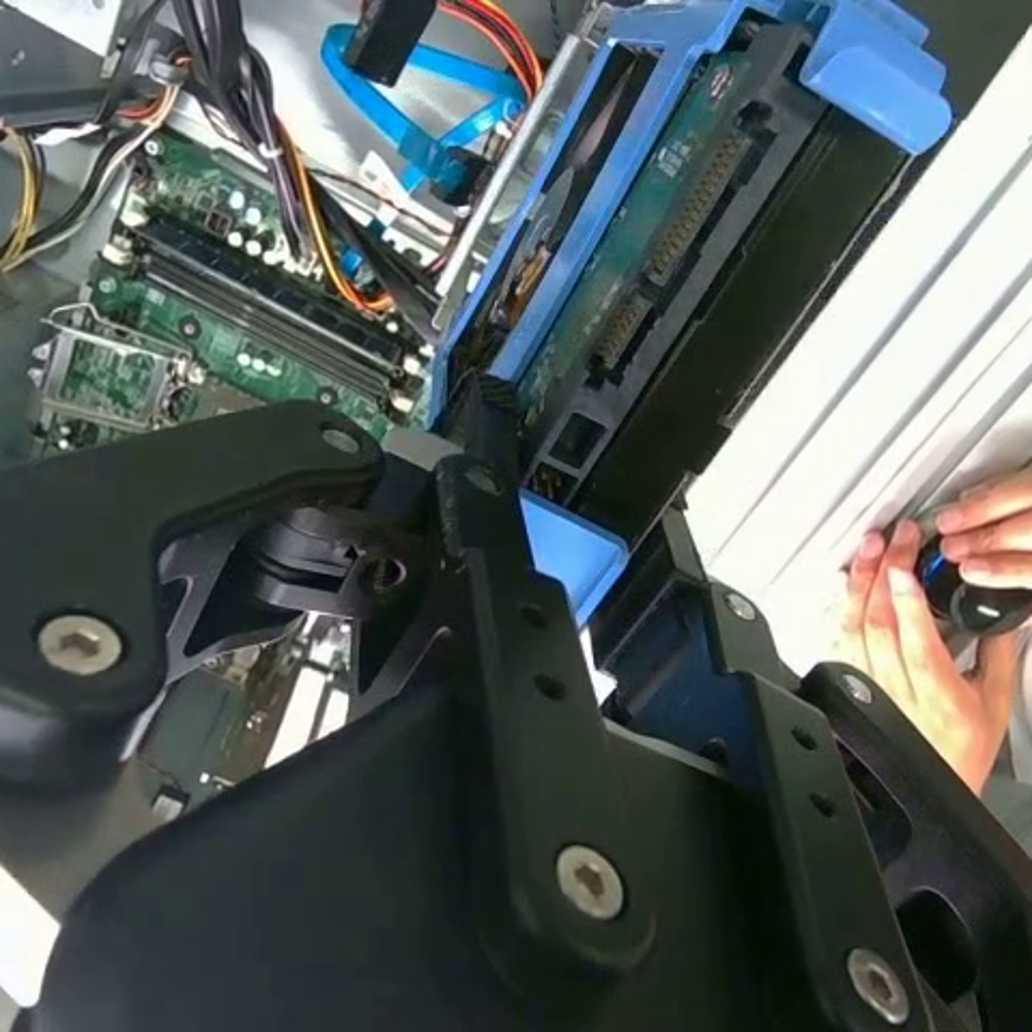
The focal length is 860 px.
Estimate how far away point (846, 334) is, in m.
0.439
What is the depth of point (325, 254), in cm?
36.0
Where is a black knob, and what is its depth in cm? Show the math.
Pixel: (975, 611)
Endpoints: (917, 565), (1019, 625)
Size in the image = sqrt((1019 - 917)**2 + (625 - 565)**2) = 118 px
Real size ~ 6.1 cm
Distance from the camera = focal length * real size / size in the image = 860 * 6.1 / 118 = 44.5 cm
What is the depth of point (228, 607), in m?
0.103
